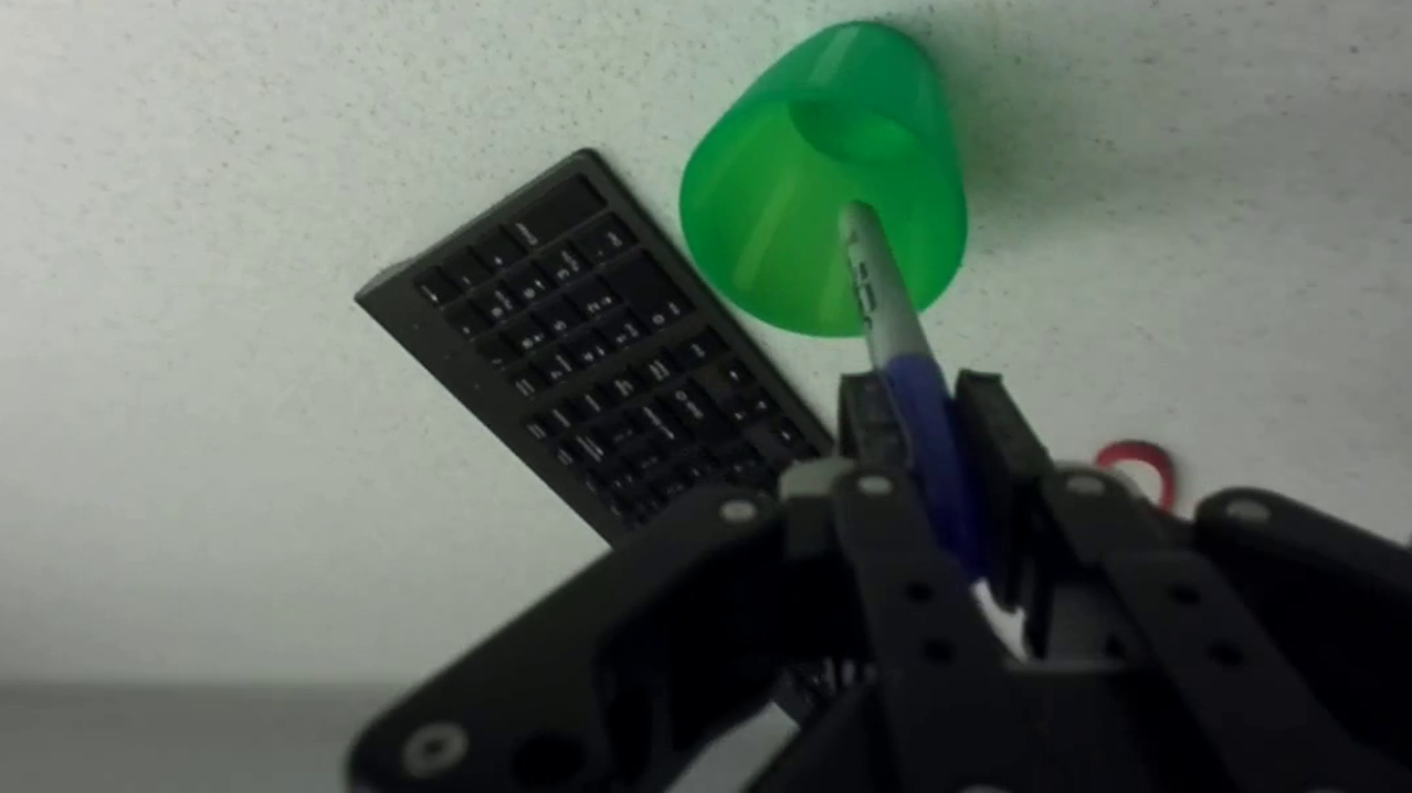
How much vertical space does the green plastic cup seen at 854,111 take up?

8.0 cm

